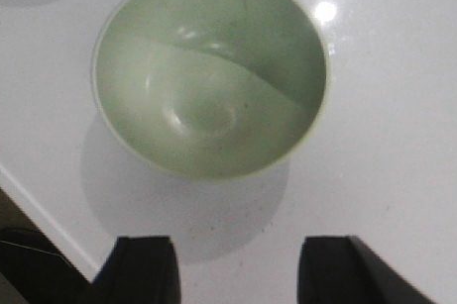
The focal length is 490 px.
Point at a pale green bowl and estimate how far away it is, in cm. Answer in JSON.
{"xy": [211, 66], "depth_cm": 33.3}
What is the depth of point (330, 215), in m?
0.318
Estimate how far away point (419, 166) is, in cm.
32.8
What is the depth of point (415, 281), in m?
0.309
